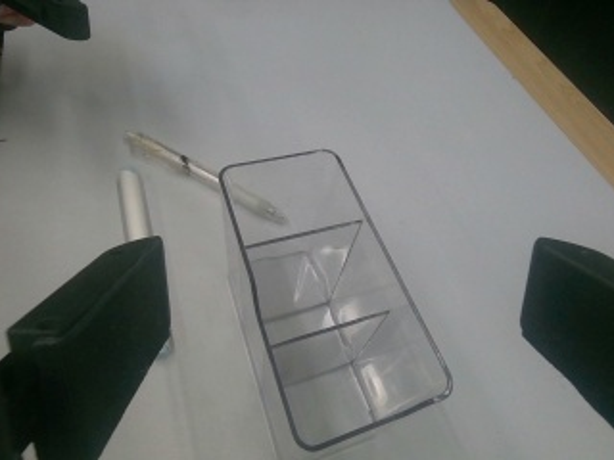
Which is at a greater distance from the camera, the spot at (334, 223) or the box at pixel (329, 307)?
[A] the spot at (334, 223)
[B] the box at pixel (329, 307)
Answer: B
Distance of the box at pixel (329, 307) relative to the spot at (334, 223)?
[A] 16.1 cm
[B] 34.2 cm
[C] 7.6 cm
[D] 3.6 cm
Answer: C
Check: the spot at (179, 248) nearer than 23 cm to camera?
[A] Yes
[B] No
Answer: B
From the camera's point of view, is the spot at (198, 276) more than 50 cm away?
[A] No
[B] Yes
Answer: A
